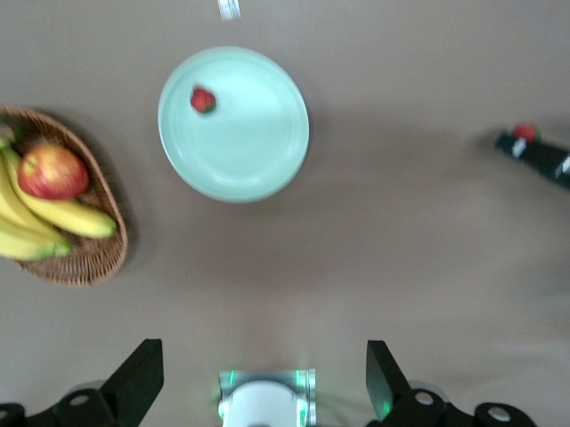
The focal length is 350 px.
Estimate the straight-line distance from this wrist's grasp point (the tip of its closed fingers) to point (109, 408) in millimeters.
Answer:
74

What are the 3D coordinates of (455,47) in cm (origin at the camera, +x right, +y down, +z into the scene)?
(21.4, -21.7, 43.6)

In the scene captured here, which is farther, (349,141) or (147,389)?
(349,141)

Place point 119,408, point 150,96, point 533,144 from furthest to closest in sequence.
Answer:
point 150,96 → point 533,144 → point 119,408

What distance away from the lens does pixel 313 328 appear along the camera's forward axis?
637mm

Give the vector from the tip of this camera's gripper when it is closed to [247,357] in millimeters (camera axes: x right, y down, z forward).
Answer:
(-69, 210, 505)

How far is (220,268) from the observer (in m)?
0.580

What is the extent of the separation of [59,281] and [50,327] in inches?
6.09

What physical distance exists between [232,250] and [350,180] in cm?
21.9

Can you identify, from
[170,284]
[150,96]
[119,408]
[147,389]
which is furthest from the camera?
[170,284]

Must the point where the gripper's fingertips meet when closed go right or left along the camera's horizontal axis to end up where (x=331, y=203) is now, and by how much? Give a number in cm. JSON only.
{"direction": "right", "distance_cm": 7.7}

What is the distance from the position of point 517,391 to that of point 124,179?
33.96 inches

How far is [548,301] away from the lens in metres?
0.611

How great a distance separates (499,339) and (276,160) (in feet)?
1.797

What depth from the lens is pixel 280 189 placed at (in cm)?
51.9

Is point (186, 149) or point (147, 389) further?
point (186, 149)

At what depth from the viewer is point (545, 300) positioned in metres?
0.610

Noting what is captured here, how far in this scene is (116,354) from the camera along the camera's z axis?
66.6 centimetres

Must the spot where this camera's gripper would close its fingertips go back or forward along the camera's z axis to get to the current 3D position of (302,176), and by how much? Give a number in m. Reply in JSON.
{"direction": "forward", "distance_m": 0.346}

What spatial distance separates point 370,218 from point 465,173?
152 mm

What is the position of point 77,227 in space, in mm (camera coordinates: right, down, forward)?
(-299, 14, 488)

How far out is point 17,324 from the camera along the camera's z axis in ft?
2.074

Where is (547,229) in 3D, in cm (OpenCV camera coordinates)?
(41.7, 1.9, 54.9)

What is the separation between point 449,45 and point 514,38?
0.081 meters

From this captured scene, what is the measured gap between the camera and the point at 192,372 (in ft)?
2.255

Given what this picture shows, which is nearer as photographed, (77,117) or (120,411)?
(120,411)

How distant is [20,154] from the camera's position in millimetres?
476
